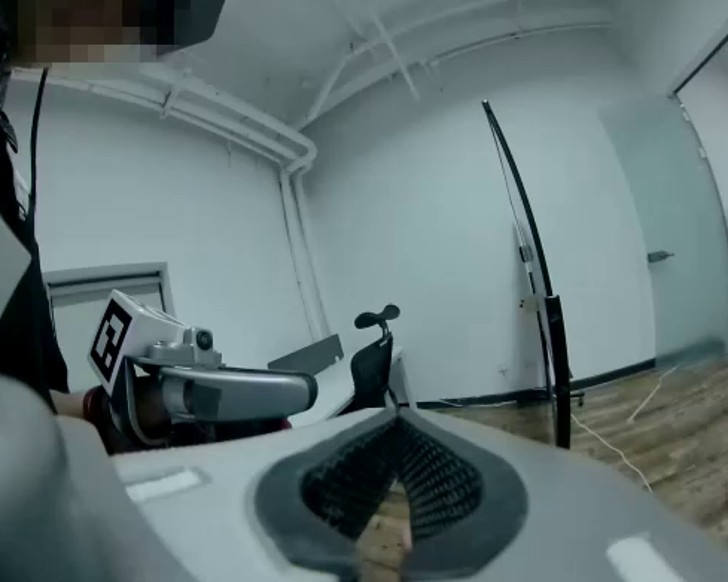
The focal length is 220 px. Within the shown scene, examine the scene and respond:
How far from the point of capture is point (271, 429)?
0.16 meters

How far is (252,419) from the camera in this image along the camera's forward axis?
0.415ft

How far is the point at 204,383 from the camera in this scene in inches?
4.80

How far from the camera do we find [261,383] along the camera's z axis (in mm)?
132

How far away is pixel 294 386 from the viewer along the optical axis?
0.457 ft
